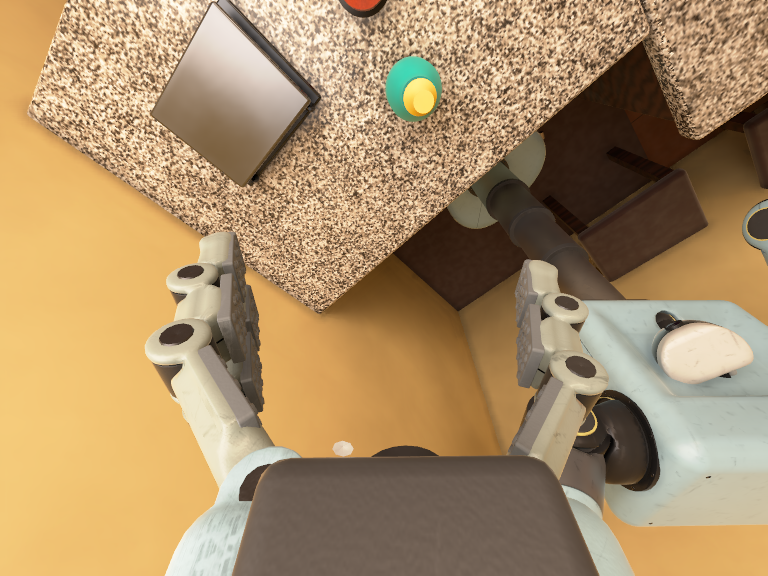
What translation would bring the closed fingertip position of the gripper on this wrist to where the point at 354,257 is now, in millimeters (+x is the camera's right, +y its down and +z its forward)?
(-87, -85, 823)

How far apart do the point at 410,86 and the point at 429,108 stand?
6.1 centimetres

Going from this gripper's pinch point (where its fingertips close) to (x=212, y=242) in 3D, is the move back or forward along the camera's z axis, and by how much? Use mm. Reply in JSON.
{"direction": "back", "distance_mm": 24}

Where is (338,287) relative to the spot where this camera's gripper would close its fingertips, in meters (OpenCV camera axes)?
(-0.143, 0.003, 0.886)

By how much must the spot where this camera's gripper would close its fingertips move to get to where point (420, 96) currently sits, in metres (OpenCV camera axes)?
(0.055, -0.288, 0.357)

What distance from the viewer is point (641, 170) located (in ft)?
4.795

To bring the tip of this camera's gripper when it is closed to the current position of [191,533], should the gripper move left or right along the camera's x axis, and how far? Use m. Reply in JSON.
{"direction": "left", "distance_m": 0.028}

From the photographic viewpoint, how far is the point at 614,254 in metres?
1.497

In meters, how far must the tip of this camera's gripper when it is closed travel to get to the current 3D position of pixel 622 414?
0.456

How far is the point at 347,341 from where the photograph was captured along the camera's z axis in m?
1.124

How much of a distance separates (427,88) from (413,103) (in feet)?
0.137

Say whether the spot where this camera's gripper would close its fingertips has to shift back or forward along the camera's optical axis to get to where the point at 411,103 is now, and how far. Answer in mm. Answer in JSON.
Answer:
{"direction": "forward", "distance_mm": 387}

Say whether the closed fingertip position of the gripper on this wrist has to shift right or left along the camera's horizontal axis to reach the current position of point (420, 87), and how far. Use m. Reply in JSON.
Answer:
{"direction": "right", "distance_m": 0.057}

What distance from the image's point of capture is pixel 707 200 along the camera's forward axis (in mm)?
1488

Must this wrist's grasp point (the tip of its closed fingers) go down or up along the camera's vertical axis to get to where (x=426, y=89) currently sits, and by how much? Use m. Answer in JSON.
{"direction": "up", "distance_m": 0.306}

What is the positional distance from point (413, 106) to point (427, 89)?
31mm

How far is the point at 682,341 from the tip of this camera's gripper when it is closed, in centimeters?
53.4

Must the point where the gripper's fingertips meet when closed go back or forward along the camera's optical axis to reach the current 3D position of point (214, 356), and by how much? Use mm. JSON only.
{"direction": "back", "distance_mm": 67}

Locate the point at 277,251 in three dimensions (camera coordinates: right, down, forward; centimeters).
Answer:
(-30.8, -10.6, 95.3)

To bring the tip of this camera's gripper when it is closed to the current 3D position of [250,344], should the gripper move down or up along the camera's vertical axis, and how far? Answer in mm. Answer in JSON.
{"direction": "down", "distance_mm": 25}
